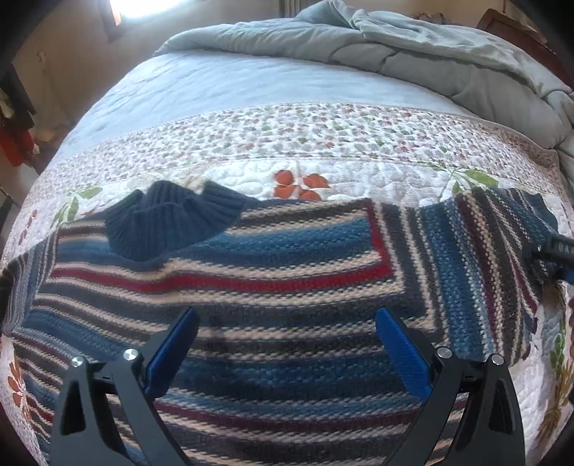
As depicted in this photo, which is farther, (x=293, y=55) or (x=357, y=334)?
(x=293, y=55)

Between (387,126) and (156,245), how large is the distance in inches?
12.68

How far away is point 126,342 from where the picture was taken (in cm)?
12.9

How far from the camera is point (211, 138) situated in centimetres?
27.5

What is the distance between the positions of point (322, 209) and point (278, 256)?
0.190 ft

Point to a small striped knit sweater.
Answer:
[272,286]

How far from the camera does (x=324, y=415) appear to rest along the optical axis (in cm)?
10.1

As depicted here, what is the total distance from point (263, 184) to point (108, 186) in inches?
9.97

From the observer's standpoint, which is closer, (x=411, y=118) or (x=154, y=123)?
(x=411, y=118)

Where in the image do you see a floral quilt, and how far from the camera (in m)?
[323, 143], 0.248 m

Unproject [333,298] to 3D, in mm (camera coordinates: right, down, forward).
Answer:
(31, 37, 143)

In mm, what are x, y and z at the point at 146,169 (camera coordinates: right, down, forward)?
(-203, -106, 256)

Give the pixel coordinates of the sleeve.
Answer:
(477, 258)

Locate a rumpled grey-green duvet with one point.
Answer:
(430, 50)

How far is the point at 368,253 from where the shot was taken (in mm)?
159

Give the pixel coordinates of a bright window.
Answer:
(125,7)

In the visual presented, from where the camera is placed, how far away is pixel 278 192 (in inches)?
8.31

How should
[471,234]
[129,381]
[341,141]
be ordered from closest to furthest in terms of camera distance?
[129,381], [471,234], [341,141]

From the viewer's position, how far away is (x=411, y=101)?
1.001ft

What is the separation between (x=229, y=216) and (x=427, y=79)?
53.9cm

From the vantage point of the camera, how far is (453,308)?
0.126 m

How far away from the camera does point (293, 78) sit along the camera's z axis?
1.270 ft
